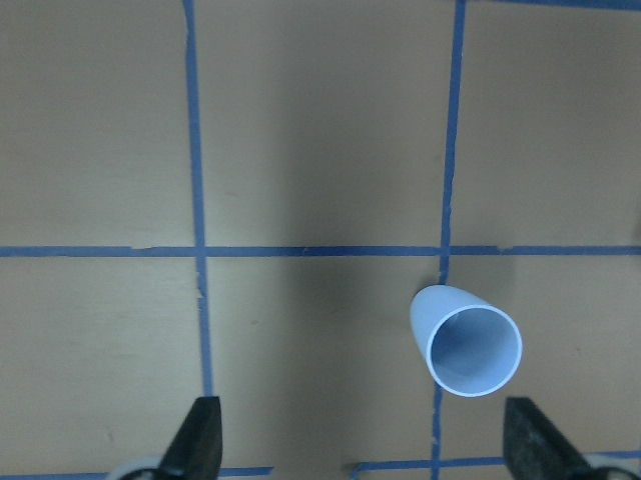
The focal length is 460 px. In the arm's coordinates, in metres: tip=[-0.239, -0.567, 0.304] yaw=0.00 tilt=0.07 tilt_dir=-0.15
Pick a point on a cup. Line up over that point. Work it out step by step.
Cup: at (468, 340)
Going straight down, the gripper lands at: (316, 262)
Error right in the image ≈ 0.144 m
Error up in the image ≈ -0.076 m
Image right, in the arm's axes = (cos(yaw), sin(yaw)) = (cos(0.00), sin(0.00)) = (1.000, 0.000)
Image up, in the arm's axes = (-sin(yaw), cos(yaw)) = (0.000, 1.000)
Move = error right × image right + error up × image up = 0.144 × (1.000, 0.000) + (-0.076) × (0.000, 1.000) = (0.144, -0.076) m
Goal = tip + move = (-0.239, -0.567) + (0.144, -0.076) = (-0.095, -0.643) m
Distance to move = √(0.144² + (-0.076)²) = 0.163 m
Lined up to begin with (within 0.02 m)? 0.163 ≥ 0.02, so no
